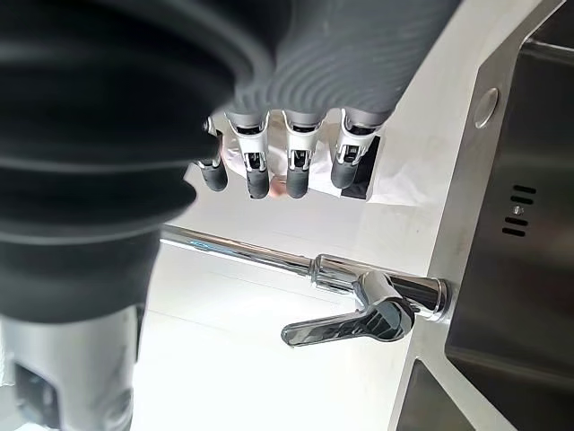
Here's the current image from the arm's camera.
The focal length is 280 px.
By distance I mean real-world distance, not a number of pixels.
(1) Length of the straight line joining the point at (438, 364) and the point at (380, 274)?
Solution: ~0.112m
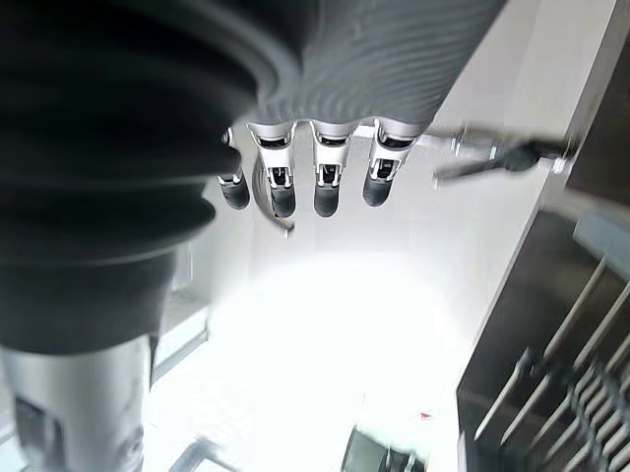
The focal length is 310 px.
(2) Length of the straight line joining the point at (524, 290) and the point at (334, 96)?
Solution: ~0.577m
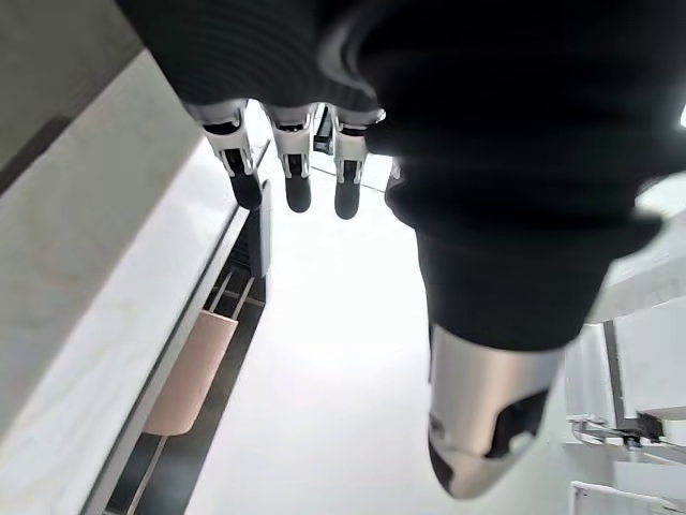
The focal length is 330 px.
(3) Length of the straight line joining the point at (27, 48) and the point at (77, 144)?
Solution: ~0.021m
